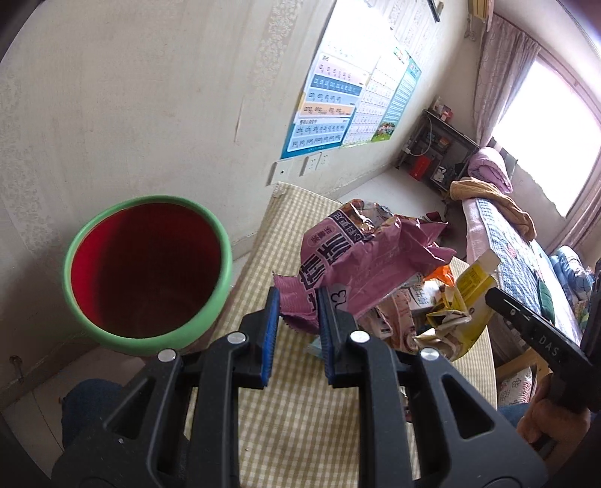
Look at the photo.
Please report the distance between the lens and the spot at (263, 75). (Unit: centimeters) ~41.6 cm
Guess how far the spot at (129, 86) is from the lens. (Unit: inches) ~8.8 in
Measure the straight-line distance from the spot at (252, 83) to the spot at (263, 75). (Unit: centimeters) ~3.3 cm
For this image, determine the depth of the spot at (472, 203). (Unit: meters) ~1.128 m
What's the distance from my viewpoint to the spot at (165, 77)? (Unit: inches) ~10.4 in
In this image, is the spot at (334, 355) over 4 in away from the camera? no
